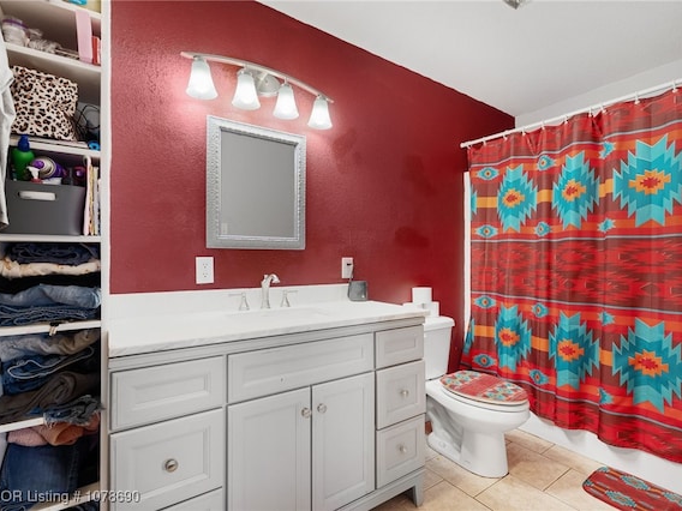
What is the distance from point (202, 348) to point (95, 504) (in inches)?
25.1

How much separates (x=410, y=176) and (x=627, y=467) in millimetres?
1999

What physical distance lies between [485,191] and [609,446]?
5.46ft

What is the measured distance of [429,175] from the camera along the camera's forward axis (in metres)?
2.57

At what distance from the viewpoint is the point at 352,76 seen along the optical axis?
2181mm

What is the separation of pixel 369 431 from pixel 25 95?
5.40 ft

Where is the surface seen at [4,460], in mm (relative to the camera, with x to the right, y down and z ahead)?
(-1019, 619, 1111)

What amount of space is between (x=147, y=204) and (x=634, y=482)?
2672 mm

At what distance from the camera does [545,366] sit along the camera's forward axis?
88.9 inches

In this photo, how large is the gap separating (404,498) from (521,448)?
91cm

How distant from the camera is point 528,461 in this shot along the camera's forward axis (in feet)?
6.83

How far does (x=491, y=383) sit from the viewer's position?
81.2 inches

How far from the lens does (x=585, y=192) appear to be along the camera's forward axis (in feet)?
6.92

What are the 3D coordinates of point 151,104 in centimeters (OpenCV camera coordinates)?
(-80, -64, 156)

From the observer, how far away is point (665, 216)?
1824mm

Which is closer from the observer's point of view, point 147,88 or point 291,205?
point 147,88

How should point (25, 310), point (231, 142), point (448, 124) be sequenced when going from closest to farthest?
point (25, 310) → point (231, 142) → point (448, 124)

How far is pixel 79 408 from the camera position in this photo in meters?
1.07

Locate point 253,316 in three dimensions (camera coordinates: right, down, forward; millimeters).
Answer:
(-387, 269, 1640)

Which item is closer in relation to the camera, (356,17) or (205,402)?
(205,402)

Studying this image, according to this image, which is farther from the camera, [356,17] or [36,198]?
[356,17]

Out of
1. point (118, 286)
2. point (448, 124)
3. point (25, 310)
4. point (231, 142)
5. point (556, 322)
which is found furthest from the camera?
point (448, 124)

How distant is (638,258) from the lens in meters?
1.91
